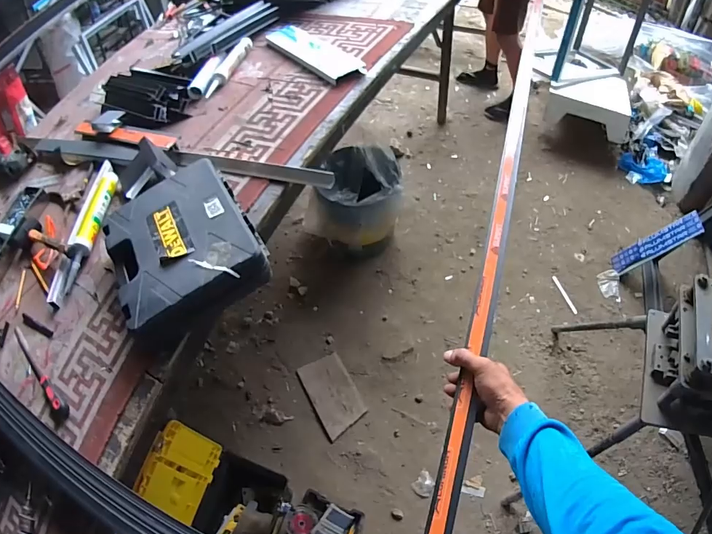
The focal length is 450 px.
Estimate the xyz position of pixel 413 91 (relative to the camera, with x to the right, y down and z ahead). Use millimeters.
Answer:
(283, -967, 2321)

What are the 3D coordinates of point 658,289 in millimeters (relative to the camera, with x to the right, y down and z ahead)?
(1141, 84, 1424)

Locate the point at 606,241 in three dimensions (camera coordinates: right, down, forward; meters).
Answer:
(1.021, -0.112, 1.637)

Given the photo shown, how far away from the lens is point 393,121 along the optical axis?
7.329 feet

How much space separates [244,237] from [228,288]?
8.6 centimetres

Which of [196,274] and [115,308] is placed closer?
[196,274]

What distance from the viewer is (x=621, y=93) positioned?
6.437 feet

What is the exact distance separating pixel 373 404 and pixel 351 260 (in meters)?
0.572

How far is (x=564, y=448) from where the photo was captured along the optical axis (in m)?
0.416

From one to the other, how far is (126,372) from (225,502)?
69.1 centimetres

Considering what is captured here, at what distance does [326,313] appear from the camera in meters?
1.630

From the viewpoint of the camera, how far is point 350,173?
5.219ft

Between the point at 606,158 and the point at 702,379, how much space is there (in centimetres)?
159.6

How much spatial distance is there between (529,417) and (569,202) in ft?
5.353

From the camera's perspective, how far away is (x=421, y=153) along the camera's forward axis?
2.060 m

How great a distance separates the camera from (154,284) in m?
0.704

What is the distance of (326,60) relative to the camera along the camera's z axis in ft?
3.899

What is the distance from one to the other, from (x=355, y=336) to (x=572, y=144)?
1.435m

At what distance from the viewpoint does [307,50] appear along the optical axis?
1233 millimetres
